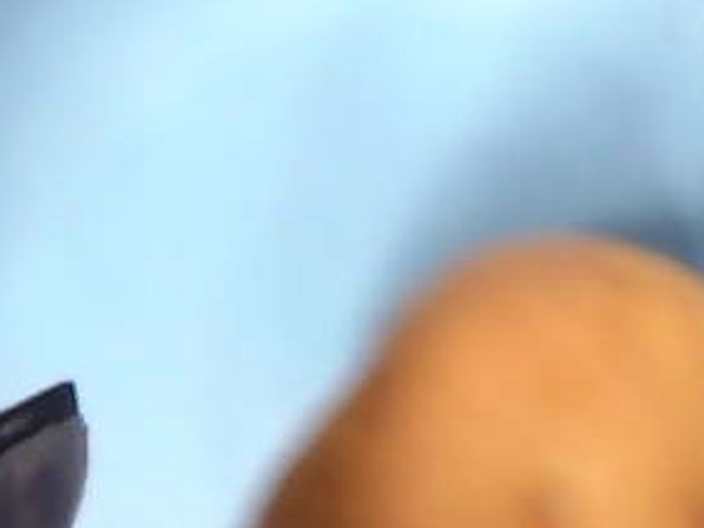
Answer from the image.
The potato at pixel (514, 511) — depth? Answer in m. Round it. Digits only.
0.12

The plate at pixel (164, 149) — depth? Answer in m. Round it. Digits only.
0.19

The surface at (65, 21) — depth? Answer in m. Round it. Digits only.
0.19

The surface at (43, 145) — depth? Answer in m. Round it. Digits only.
0.20

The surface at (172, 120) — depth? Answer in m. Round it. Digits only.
0.19

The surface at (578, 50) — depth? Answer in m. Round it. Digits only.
0.17

